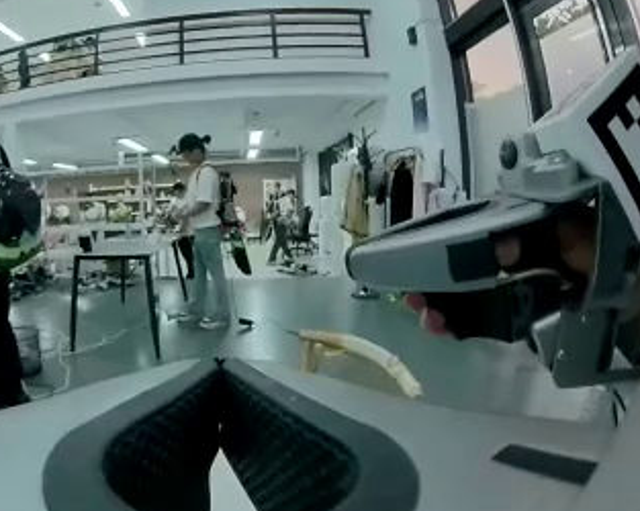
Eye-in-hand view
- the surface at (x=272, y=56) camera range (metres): 3.96
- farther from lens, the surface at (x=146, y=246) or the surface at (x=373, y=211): surface at (x=373, y=211)
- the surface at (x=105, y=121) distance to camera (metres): 3.93
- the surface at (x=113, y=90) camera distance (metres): 3.32
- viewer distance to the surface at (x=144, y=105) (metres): 3.52
